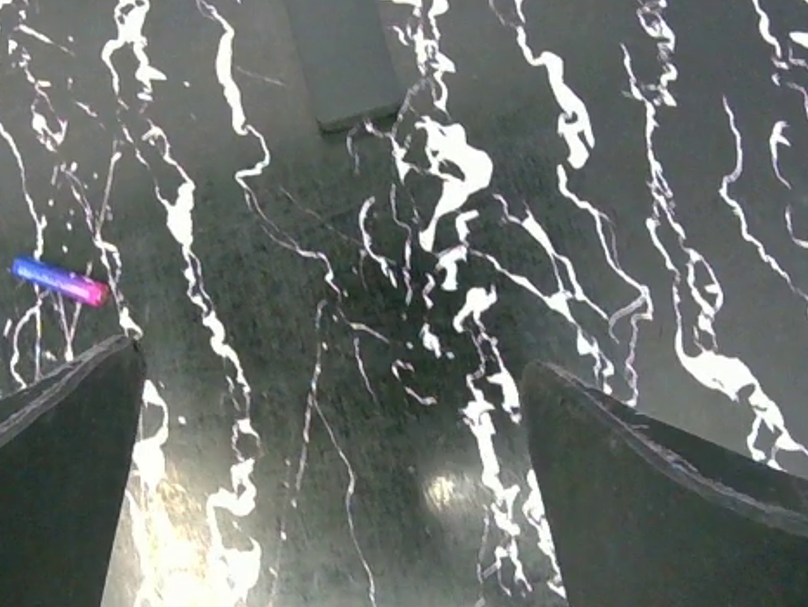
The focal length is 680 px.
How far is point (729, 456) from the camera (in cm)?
9.2
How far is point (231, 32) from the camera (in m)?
0.31
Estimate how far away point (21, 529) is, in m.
0.09
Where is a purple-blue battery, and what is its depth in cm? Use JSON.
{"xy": [59, 281], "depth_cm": 30.0}
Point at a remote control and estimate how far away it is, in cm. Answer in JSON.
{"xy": [325, 4], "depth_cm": 30.4}
